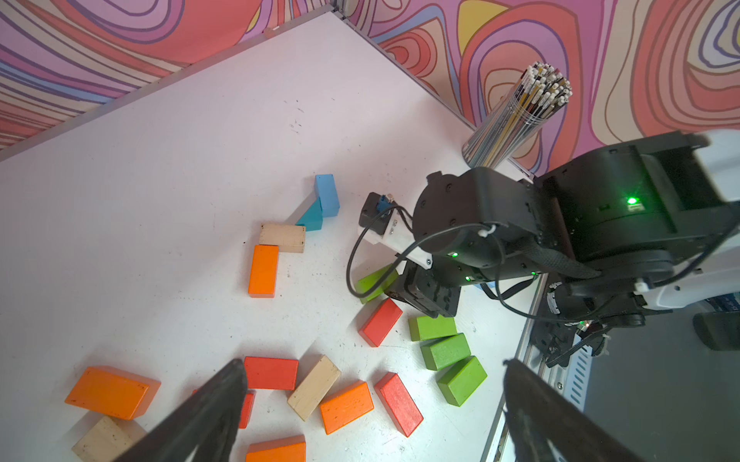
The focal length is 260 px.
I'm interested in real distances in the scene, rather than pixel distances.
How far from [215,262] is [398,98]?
46.6 centimetres

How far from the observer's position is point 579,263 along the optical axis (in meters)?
0.180

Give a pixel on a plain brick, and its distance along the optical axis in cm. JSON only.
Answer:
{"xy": [282, 238], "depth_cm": 35.2}

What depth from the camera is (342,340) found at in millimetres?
350

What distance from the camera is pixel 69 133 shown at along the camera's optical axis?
0.356 metres

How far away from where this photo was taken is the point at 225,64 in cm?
47.7

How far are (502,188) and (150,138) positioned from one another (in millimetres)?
476

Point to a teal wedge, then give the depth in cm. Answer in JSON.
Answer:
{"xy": [310, 217], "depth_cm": 37.5}

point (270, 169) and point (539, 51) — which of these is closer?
point (270, 169)

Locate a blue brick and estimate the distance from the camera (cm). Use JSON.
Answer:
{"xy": [327, 195], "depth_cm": 39.6}

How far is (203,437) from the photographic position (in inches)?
2.90

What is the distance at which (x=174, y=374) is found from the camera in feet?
0.943

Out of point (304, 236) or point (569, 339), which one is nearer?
point (304, 236)

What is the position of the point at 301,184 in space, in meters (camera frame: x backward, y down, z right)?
(-0.423, -0.064, -0.115)

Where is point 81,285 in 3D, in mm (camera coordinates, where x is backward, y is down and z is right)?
(-294, 63, -331)

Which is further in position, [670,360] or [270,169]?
[670,360]

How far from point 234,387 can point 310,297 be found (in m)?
0.277

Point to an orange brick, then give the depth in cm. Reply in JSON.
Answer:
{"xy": [263, 271], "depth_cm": 32.8}

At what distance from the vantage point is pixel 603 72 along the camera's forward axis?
0.468m

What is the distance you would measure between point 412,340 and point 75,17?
1.939ft

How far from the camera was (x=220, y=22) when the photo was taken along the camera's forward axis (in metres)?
0.469
